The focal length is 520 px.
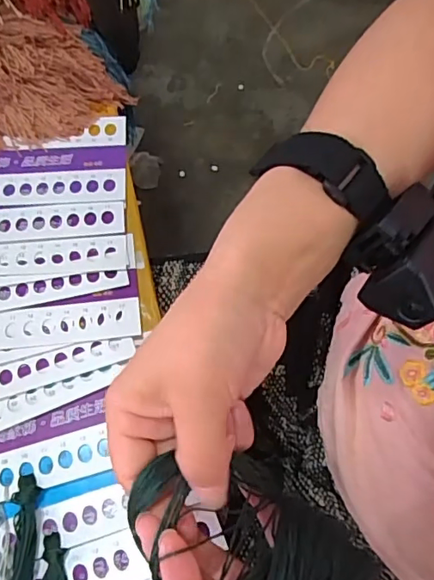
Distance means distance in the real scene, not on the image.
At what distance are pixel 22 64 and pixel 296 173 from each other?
0.870ft

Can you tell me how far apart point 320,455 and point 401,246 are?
201 mm

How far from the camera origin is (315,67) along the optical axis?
3.909ft

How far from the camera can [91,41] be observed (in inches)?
16.54

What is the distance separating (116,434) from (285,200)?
13.0cm

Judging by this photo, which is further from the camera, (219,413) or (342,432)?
(342,432)

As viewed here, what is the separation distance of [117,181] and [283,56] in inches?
35.82

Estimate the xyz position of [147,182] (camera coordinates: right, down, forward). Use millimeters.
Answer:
(-149, -215, 1051)

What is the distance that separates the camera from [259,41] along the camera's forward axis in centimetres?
121.7

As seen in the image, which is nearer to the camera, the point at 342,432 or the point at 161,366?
the point at 161,366

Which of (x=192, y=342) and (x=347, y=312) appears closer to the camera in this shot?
(x=192, y=342)

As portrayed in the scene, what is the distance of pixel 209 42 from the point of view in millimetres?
1187

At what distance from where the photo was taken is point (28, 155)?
0.41 meters

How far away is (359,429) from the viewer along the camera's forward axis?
13.45 inches

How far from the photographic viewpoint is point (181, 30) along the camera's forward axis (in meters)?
1.17

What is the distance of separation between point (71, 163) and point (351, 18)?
102.4cm

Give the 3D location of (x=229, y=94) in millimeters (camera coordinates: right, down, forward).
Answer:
(16, -414, 1148)

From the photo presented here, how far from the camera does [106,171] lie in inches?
15.98

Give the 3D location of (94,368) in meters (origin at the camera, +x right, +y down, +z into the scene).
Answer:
(-0.087, 0.055, 0.347)

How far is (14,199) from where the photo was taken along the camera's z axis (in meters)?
0.39

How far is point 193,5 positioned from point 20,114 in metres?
0.92
